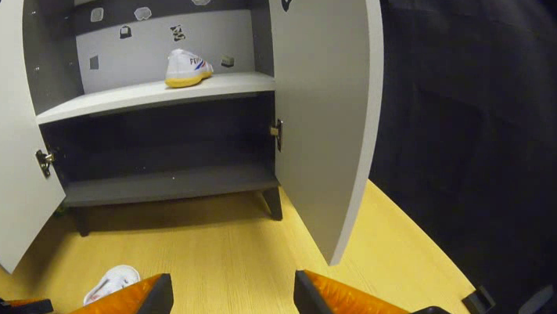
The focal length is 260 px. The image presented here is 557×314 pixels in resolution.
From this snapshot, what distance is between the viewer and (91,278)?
33.1 cm

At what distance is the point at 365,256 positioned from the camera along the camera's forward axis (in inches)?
18.07

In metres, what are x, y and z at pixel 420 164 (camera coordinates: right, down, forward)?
(0.594, 0.026, 0.911)

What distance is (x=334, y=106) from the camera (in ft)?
0.830

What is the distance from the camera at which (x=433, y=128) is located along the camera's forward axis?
32.19 inches

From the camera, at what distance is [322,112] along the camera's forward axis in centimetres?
27.9

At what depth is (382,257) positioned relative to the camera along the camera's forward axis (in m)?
0.454

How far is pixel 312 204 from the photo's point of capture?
0.342 meters

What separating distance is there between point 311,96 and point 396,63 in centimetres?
83.1

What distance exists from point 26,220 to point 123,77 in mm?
496

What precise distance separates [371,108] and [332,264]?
22.2 cm

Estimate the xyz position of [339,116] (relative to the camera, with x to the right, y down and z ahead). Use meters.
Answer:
(0.064, -0.047, 0.249)

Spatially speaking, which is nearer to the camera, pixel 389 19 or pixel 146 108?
pixel 146 108

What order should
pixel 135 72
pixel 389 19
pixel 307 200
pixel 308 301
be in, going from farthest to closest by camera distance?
pixel 389 19 > pixel 135 72 > pixel 307 200 > pixel 308 301

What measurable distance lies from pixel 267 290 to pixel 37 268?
515mm

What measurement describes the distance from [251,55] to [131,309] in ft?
2.255

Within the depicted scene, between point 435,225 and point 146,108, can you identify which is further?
point 435,225

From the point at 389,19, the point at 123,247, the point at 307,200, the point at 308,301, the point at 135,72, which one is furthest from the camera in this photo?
the point at 389,19

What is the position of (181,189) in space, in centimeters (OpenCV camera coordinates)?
(-18.5, 7.2, 45.0)

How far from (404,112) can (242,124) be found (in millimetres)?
679

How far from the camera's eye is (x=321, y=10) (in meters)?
0.220

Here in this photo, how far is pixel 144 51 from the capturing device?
1.787 ft

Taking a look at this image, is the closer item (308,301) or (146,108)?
(308,301)
